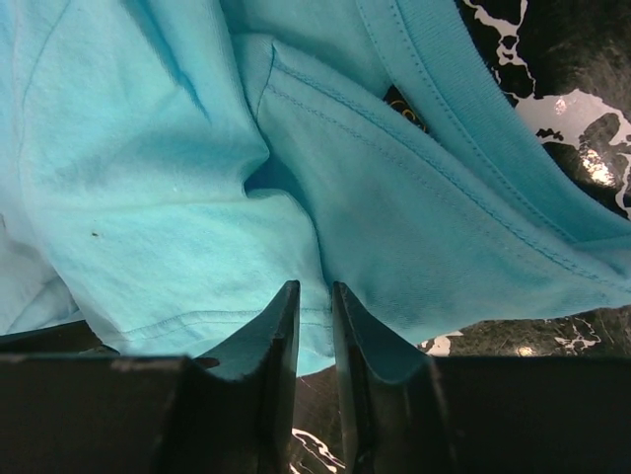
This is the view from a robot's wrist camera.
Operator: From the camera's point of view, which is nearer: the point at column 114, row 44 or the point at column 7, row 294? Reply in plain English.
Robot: Of the point at column 7, row 294 and the point at column 114, row 44, the one nearer the lens is the point at column 114, row 44.
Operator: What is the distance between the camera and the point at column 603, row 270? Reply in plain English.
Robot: Relative to the camera, the point at column 603, row 270 sits at a depth of 98 millimetres.
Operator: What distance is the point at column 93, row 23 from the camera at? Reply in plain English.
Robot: The point at column 93, row 23 sits 118 millimetres from the camera.
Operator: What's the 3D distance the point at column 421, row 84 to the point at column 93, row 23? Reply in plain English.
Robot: The segment joining the point at column 421, row 84 and the point at column 93, row 23 has a length of 102 millimetres.
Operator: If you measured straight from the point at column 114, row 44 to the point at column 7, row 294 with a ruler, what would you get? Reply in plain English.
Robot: The actual distance between the point at column 114, row 44 and the point at column 7, row 294 is close to 276 millimetres.
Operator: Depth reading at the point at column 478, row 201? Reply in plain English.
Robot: From the lens, the point at column 478, row 201 is about 106 millimetres away.
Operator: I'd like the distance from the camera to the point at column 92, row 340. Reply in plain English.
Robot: The point at column 92, row 340 sits 244 millimetres from the camera.
